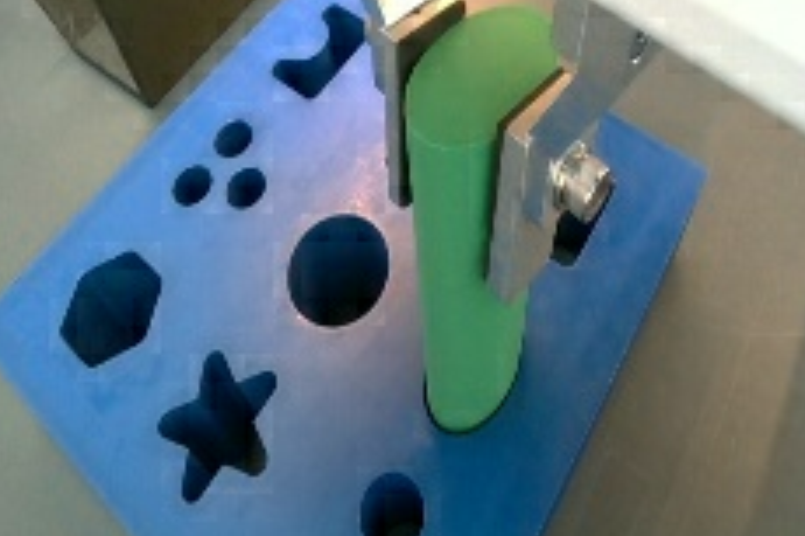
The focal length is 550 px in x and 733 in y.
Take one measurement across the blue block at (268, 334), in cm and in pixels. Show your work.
Actual span ≈ 22.7 cm
Opposite edges: (70, 227), (557, 491)
Span in pixels = √((557 − 70)² + (491 − 227)²) = 554 px
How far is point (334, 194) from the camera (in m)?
0.244
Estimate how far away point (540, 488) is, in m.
0.188
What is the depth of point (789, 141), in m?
0.304
